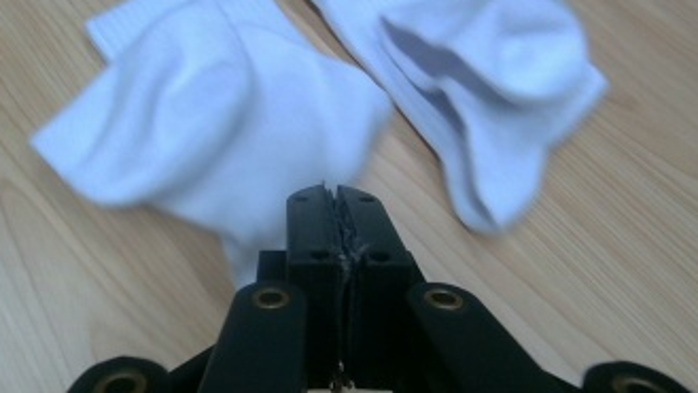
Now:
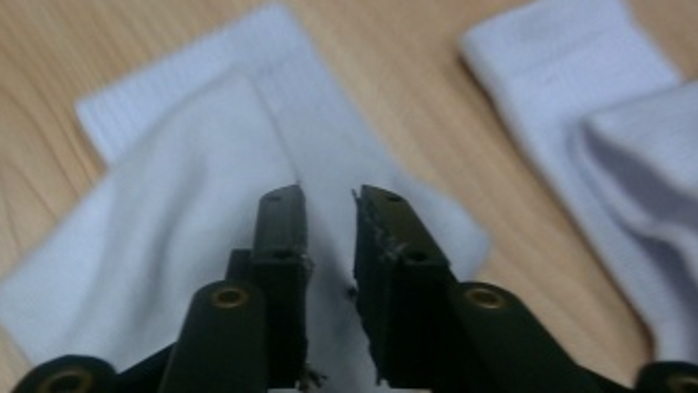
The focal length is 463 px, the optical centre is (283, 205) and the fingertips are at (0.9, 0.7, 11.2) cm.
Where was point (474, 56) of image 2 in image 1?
out of view
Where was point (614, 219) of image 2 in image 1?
[412, 86]
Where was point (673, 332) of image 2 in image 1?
[450, 151]
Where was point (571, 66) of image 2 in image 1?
out of view
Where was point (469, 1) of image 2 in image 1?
out of view
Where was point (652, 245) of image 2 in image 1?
[433, 97]
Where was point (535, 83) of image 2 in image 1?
out of view
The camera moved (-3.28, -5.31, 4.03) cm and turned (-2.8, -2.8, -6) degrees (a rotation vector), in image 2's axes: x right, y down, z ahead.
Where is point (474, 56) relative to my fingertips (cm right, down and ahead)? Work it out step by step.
Match in image 1: out of view, so can't triangulate
Depth by eye ≈ 14.5 cm
Right of the camera = (x - centre x) × depth / focal length = (474 - 283) × 14.5 / 463 = 6.0 cm
Down from the camera = (y - centre y) × depth / focal length = (56 - 205) × 14.5 / 463 = -4.7 cm
From the fingertips = (right, down, depth) - fingertips = (6.0, -4.7, 14.5) - (0.9, 0.7, 11.2) = (5.1, -5.4, 3.3) cm
Would the fingertips close on that exact spot? no
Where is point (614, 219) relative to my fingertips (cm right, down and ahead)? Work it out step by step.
Match in image 1: (412, 86)
Lens distortion: small
Corrected for the turn = (412, 86) rotated by (2.8, 2.8, 6) degrees = (452, 75)
Parallax in x = 452 - 614 = -162 px
Pixels from centre = 452 - 283 = 169 px
Depth = (focal length × move right - pixels from centre × move ahead) / parallax = (463 × (-3.28) - 169 × 4.03) / (-162) = (-1518.64 - 681.07) / (-162) = -2199.71 / (-162) = 13.6 cm
Right of the camera = (x - centre x) × depth / focal length = (614 - 283) × 13.6 / 463 = 9.7 cm
Down from the camera = (y - centre y) × depth / focal length = (219 - 205) × 13.6 / 463 = 0.4 cm
From the fingertips = (right, down, depth) - fingertips = (9.7, 0.4, 13.6) - (0.9, 0.7, 11.2) = (8.8, -0.3, 2.4) cm
Would the fingertips close on that exact spot? no
